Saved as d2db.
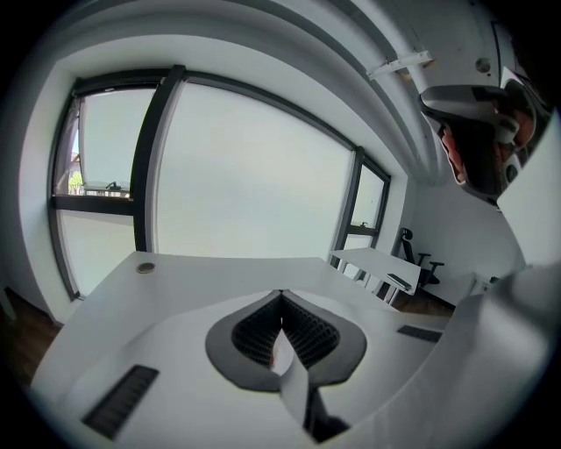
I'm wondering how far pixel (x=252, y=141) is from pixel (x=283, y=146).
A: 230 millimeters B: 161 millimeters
A
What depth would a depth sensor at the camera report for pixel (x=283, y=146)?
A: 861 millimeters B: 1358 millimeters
A
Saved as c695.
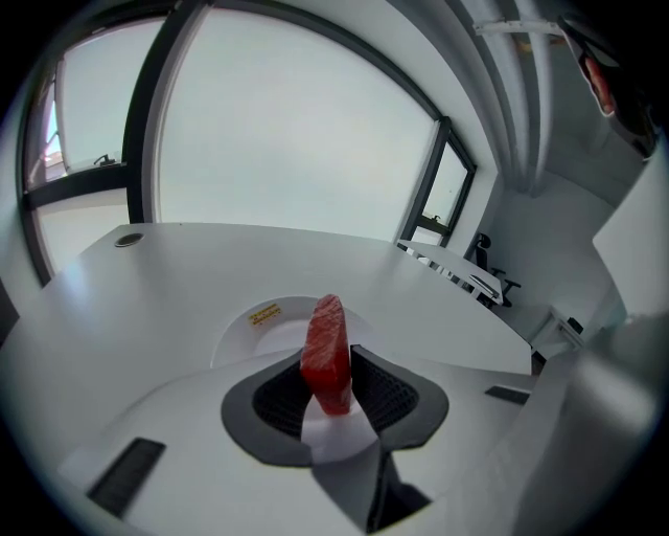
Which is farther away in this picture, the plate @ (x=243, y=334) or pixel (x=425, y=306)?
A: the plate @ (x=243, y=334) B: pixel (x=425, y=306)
B
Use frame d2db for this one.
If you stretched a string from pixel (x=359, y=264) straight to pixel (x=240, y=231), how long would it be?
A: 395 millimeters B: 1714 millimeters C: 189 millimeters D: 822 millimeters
D
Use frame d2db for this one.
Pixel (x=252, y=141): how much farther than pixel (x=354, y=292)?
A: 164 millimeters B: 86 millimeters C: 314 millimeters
C
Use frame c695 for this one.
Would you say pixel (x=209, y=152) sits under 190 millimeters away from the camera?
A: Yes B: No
B
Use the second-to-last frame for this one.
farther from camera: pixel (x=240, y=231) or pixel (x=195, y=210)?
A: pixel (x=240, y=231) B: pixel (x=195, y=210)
A
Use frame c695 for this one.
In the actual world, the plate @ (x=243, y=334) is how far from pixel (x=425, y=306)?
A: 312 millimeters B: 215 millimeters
A
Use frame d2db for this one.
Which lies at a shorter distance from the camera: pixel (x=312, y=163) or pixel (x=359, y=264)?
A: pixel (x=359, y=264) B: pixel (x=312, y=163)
A
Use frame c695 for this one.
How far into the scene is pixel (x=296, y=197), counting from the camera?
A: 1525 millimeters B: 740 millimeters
B
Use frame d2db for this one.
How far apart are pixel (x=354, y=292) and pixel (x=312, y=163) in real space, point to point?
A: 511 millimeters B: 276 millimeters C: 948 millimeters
C
